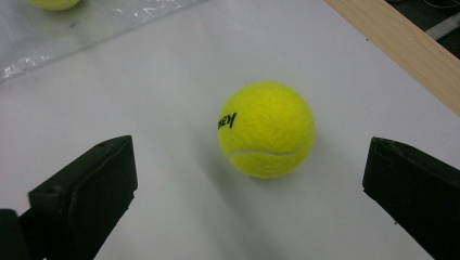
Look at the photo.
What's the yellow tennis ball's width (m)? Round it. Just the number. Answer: 0.06
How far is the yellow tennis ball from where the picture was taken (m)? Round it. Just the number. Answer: 0.13
